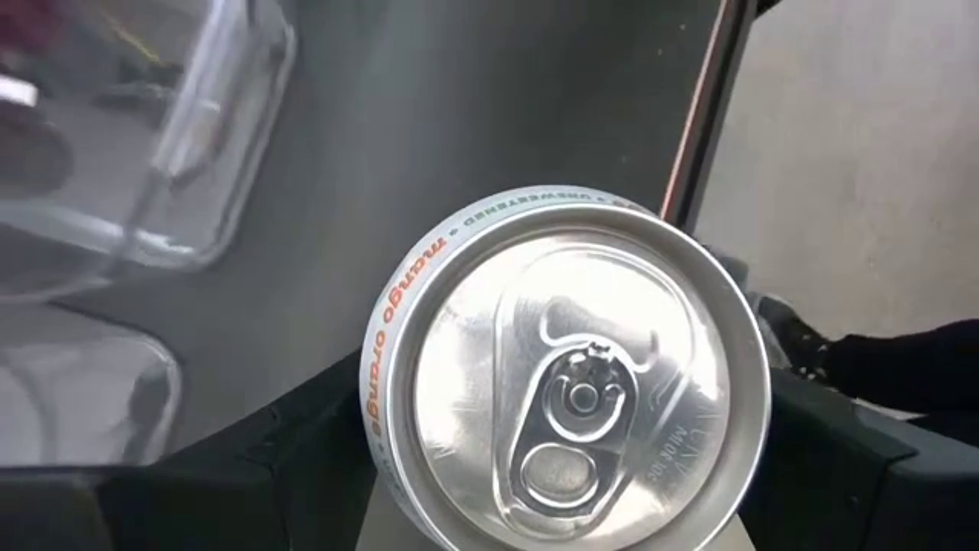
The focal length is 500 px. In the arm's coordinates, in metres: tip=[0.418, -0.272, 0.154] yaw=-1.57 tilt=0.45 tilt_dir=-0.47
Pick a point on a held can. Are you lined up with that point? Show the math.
Held can: at (568, 377)
Spot straight below the gripper: (539, 367)
Offset right in the picture ~ -0.009 m, after correcting for the viewing angle (in raw pixels, the point is right of the landing spot)
Offset up in the picture ~ 0.004 m
Picture right, in the arm's axes = (cos(yaw), sin(yaw)) = (cos(-1.57), sin(-1.57)) = (0.001, -1.000)
Picture up, in the arm's axes = (-sin(yaw), cos(yaw)) = (1.000, 0.001)
Move = offset right * picture right + offset up * picture up = -0.009 * (0.001, -1.000) + 0.004 * (1.000, 0.001) = (0.004, 0.009) m
New position = tip + move = (0.418, -0.272) + (0.004, 0.009) = (0.422, -0.263) m
Length of the move = sqrt(0.004**2 + 0.009**2) = 0.010 m
Lined up (within 0.02 m)? 0.010 < 0.02, so yes
